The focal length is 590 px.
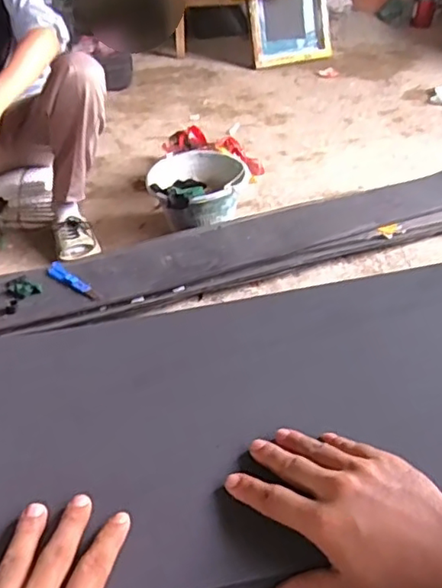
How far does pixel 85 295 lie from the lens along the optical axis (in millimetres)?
1246

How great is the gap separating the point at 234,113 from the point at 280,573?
67.76 inches

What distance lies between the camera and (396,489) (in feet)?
1.303

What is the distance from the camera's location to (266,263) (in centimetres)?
133.2

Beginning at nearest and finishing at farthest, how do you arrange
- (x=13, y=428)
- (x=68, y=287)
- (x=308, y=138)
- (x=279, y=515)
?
(x=279, y=515)
(x=13, y=428)
(x=68, y=287)
(x=308, y=138)

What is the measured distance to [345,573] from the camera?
1.270 feet

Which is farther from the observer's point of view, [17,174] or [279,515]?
[17,174]

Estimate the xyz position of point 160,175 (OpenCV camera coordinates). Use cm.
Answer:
(-15.1, -29.7, 146.7)

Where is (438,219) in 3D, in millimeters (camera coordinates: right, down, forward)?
(531, -183, 1408)

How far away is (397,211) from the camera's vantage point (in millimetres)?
1447

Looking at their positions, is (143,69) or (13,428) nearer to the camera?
(13,428)

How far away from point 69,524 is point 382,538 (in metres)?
0.220

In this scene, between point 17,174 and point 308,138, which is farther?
point 308,138

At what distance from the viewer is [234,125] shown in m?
1.888

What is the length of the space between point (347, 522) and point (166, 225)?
1.136 metres

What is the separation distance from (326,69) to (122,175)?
3.375ft

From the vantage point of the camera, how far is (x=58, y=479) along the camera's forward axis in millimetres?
504

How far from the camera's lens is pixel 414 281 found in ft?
2.047

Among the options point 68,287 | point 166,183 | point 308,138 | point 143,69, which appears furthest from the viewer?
point 143,69

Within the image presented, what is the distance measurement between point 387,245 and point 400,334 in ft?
2.700

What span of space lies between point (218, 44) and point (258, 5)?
8.68 inches

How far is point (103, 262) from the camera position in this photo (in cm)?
130.1

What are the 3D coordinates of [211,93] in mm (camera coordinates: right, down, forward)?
(-35, -716, 2073)
